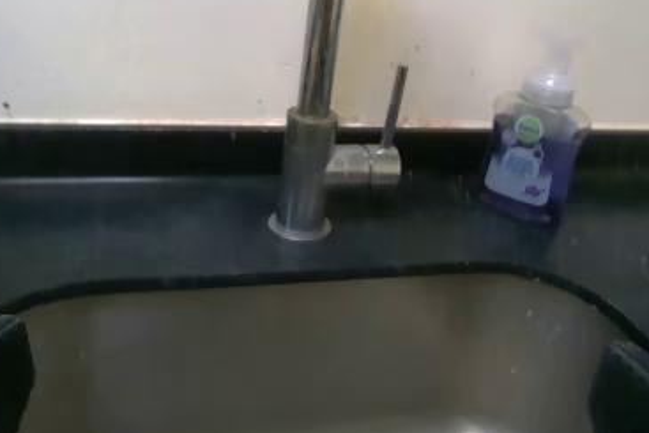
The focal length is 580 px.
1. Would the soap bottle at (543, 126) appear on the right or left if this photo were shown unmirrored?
right
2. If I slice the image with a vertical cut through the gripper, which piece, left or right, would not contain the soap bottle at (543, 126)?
left
